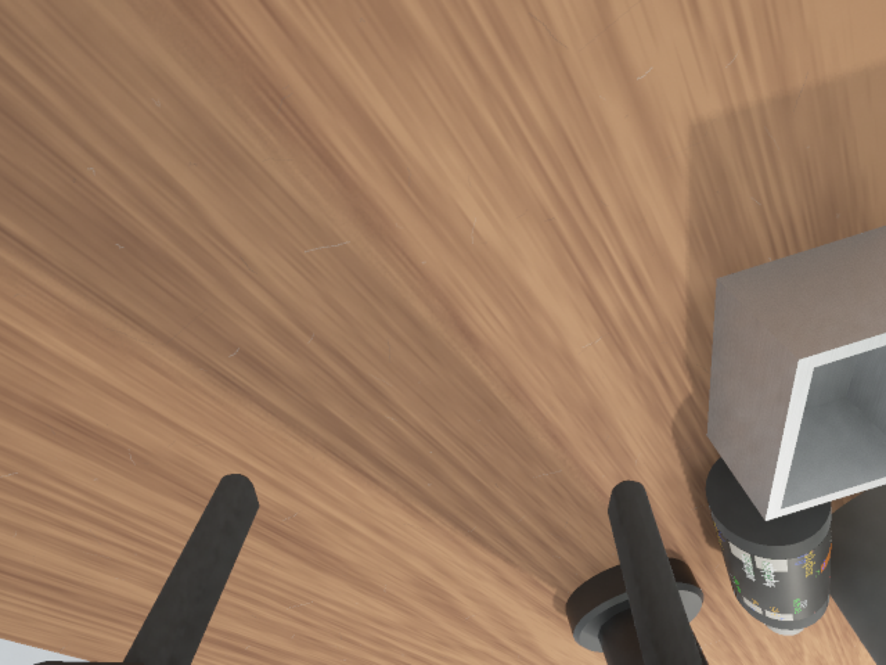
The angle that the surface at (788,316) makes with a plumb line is 0 degrees.
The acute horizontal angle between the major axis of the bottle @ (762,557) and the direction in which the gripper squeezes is 65 degrees.
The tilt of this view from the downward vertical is 39 degrees.
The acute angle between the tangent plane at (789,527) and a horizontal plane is 90 degrees.
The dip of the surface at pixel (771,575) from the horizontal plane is 30 degrees.
